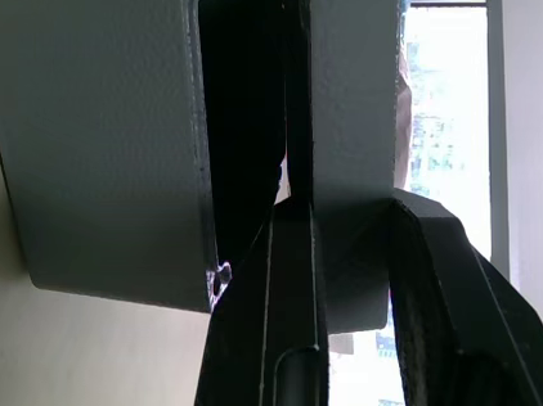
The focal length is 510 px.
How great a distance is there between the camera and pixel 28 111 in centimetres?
8.7

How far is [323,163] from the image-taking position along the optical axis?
0.089m

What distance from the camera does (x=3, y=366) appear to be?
0.095m

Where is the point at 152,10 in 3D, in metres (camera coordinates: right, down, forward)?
(-0.019, -0.031, 0.078)

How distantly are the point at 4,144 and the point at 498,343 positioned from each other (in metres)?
0.086

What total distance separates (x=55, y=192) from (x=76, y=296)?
0.109ft

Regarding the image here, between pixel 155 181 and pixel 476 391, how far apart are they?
59 millimetres

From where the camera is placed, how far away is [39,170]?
91 mm

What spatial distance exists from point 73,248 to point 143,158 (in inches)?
0.97

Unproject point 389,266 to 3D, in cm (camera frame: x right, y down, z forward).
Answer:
(2.2, 1.2, 9.3)

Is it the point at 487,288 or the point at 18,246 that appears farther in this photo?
the point at 18,246

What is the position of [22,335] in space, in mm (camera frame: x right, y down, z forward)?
(-49, 26, 99)

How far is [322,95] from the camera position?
84 millimetres

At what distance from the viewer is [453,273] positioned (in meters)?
0.069

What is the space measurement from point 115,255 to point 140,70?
3.5 centimetres

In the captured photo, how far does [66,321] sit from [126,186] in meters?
0.042

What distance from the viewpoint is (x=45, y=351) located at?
0.106 m

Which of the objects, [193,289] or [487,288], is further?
[193,289]

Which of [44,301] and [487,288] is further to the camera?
[44,301]

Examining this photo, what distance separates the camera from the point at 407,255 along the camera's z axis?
3.25 inches

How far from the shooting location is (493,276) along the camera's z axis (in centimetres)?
7.0
